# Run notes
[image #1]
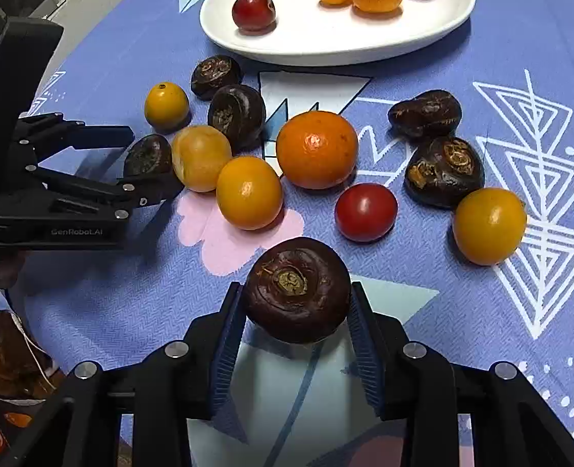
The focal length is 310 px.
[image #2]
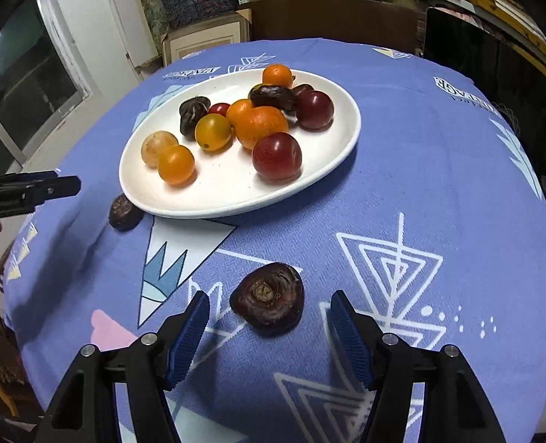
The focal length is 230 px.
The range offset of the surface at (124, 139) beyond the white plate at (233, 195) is 0.119 m.
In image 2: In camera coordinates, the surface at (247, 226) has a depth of 0.175 m.
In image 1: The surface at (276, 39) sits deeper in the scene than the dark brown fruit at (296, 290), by 0.120 m.
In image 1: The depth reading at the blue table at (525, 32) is 0.179 m.
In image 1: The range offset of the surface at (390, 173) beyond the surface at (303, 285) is 0.059 m.
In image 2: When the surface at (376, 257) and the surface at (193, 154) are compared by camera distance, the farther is the surface at (193, 154).
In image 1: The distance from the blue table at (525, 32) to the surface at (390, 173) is 0.215 m.
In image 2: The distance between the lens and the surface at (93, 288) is 0.162 m.
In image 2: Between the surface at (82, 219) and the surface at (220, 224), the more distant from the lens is the surface at (82, 219).
